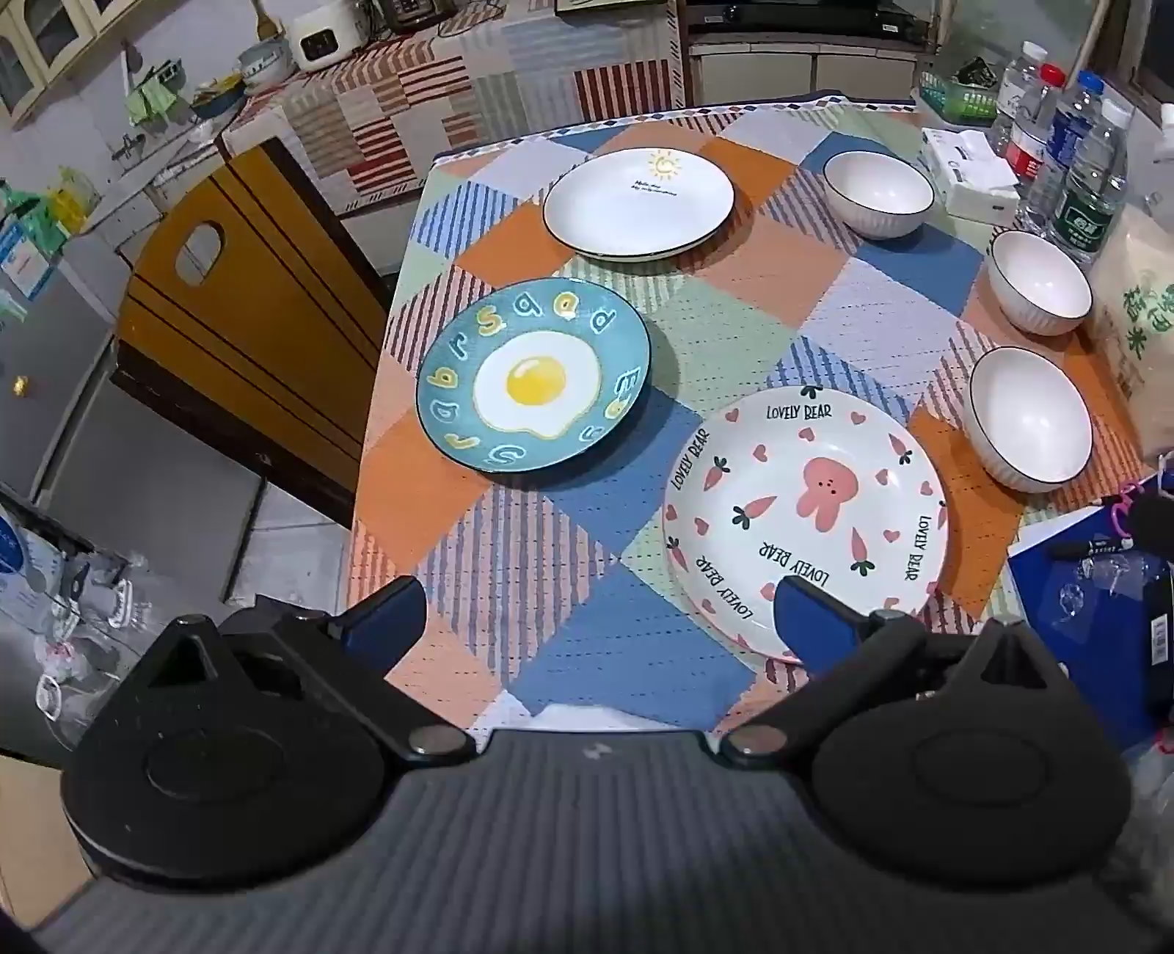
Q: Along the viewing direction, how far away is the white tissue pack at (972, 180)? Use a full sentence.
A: In this image, the depth of the white tissue pack at (972, 180) is roughly 44.4 centimetres.
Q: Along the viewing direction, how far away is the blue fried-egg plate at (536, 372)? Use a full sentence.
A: In this image, the depth of the blue fried-egg plate at (536, 372) is roughly 46.4 centimetres.
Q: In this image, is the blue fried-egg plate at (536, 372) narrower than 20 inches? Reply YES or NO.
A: YES
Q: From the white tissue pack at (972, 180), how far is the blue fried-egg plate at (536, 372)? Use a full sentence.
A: The direct distance between the white tissue pack at (972, 180) and the blue fried-egg plate at (536, 372) works out to 52.6 centimetres.
